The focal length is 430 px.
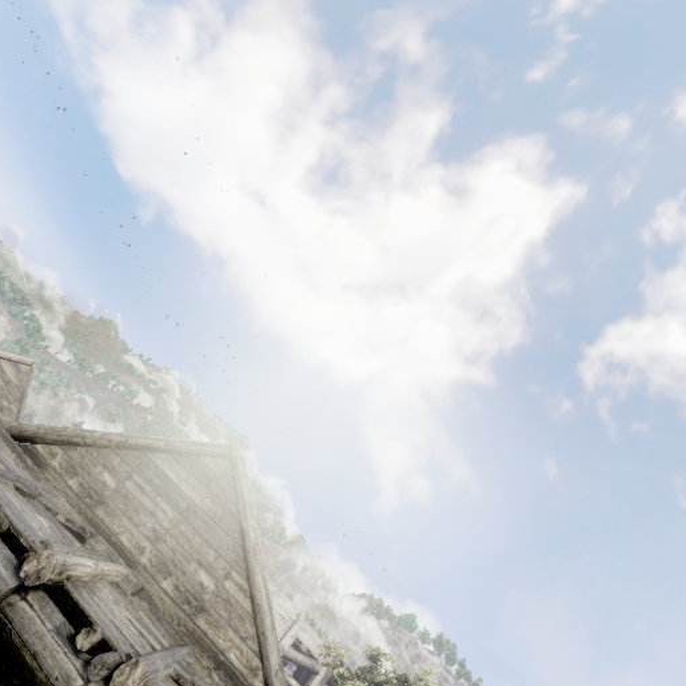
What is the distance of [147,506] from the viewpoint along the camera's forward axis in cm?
870

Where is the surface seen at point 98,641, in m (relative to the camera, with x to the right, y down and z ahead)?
(-3.18, 3.87, 5.48)

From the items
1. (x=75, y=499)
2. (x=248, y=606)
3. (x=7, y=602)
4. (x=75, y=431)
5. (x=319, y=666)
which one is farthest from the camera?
(x=319, y=666)

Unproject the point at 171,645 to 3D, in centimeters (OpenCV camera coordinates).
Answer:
(-289, 509, 713)

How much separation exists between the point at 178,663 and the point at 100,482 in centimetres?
415

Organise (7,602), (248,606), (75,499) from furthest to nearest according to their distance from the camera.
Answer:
(75,499) > (248,606) > (7,602)

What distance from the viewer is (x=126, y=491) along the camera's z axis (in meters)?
8.83

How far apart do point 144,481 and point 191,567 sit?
6.93 feet

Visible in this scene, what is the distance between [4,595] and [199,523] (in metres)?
3.60

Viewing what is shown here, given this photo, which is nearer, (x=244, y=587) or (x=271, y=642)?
(x=271, y=642)

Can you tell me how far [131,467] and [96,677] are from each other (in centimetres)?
463

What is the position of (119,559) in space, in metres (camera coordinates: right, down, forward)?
(-4.10, 3.97, 7.72)

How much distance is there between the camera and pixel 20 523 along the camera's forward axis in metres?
6.12

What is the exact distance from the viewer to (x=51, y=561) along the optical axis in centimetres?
559

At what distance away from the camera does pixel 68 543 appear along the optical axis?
6.99 meters

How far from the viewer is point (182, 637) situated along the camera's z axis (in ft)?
24.1

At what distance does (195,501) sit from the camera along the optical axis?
890 cm

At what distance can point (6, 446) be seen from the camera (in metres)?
8.66

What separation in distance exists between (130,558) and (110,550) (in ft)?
1.46

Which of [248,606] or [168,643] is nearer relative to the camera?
[168,643]

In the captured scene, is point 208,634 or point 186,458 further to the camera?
point 186,458

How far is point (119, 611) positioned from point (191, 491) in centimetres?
281

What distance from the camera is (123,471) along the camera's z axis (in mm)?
9086
